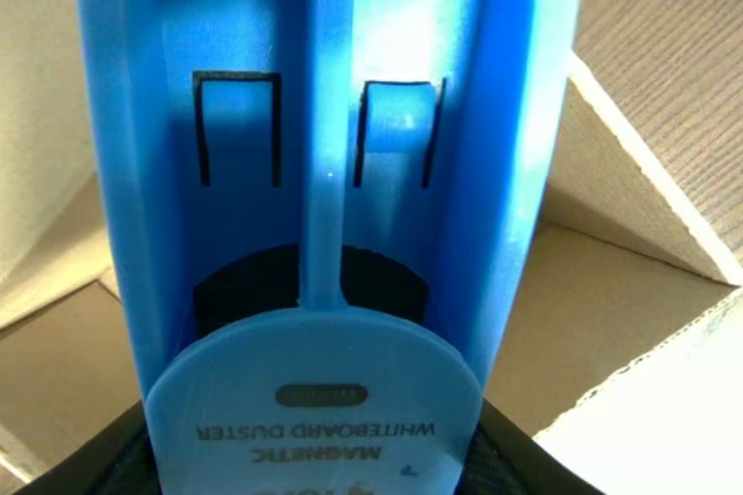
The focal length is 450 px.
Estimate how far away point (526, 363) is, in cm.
14.1
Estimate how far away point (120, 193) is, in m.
0.056
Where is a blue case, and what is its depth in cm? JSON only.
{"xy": [321, 128], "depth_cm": 5.4}
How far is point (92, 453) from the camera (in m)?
0.063
